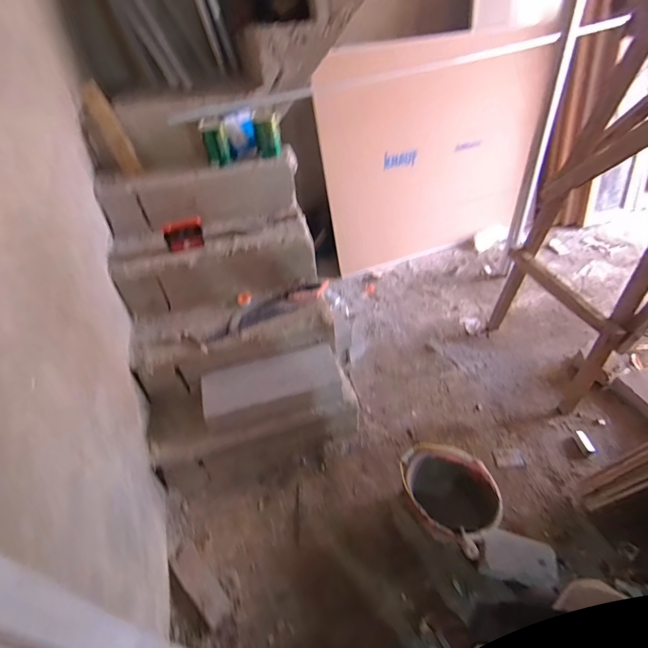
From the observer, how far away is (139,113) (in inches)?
58.89

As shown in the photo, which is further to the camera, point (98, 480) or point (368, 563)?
point (368, 563)

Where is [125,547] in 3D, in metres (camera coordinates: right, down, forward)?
(-0.508, 0.573, 0.974)

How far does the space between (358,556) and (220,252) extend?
117.7cm

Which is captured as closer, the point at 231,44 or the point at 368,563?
the point at 368,563

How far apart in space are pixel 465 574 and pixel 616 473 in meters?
0.553

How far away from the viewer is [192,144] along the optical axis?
159.5cm

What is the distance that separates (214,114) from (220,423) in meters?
1.199

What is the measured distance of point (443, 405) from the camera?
1.685m

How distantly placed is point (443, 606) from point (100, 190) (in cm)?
182.8

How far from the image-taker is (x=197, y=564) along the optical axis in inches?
49.09

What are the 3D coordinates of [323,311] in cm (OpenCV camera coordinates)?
(-0.3, -4.9, 148.8)

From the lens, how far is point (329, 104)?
2.096 meters

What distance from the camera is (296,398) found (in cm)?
139.3

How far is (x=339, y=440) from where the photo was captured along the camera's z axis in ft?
5.076

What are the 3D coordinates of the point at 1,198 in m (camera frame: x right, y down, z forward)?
(-0.684, -0.267, 0.807)

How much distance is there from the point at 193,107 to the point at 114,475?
1.369 m

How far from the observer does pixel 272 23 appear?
1.538 m

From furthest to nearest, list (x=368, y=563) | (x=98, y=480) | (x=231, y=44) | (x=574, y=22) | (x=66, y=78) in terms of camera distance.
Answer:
(x=231, y=44) → (x=574, y=22) → (x=66, y=78) → (x=368, y=563) → (x=98, y=480)

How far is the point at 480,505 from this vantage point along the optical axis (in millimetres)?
1267

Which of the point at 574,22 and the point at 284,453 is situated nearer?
the point at 284,453

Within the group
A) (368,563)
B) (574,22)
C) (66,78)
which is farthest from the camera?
(574,22)

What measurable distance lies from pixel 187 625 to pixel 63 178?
1385 millimetres
